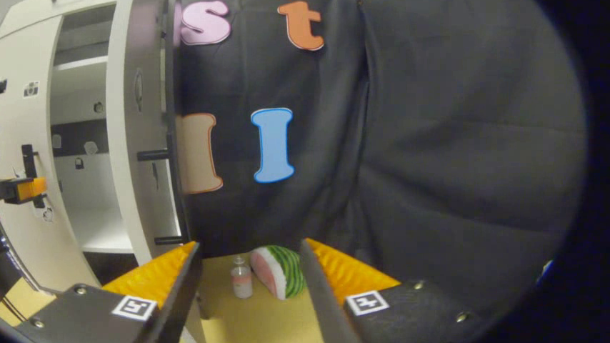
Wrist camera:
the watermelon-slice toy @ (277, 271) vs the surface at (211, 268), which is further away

The surface at (211, 268)

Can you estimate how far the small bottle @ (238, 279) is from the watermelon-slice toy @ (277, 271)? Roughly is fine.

Roughly 12 centimetres

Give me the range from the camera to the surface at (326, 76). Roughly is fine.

Roughly 79 centimetres

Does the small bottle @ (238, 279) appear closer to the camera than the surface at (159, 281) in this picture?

No

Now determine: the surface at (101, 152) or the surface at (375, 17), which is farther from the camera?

The surface at (375, 17)

